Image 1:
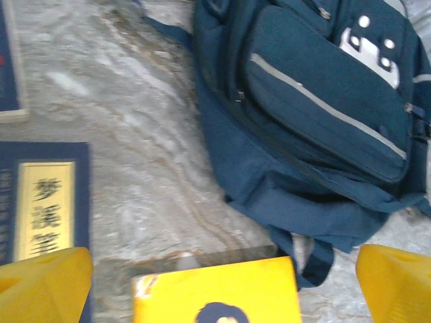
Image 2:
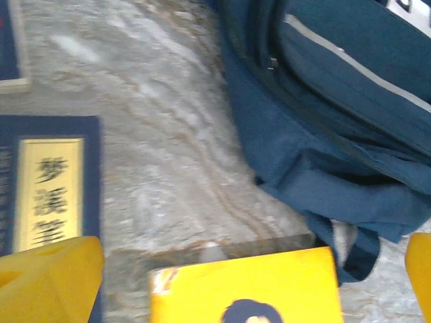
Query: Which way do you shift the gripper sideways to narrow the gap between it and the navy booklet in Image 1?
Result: left
